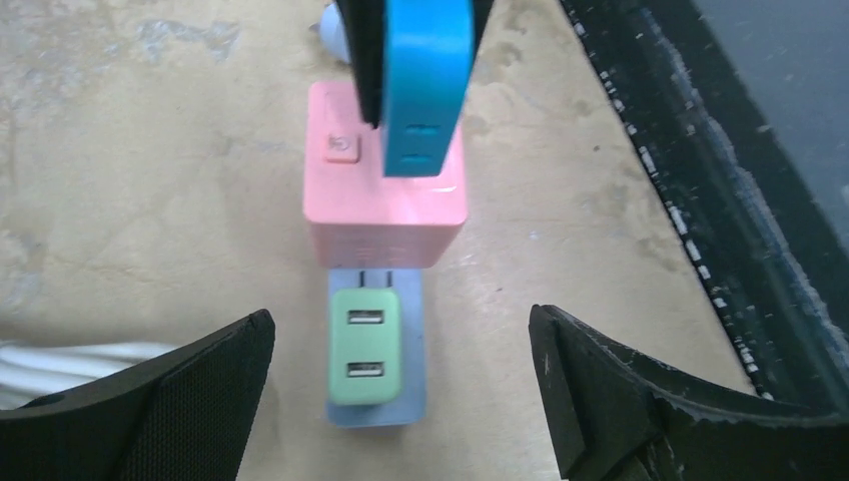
Ignoring left-right and up-down, how far ahead of the fingers along the gripper's pointing direction is the pink socket block? Report lengths in cm. Number only.

2.6

Fingertips to the green USB charger: how far? Report lengths in cm. Number only.

2.2

L/R offset to the pink socket block from the tips? Report lengths in cm.

left by 0.8

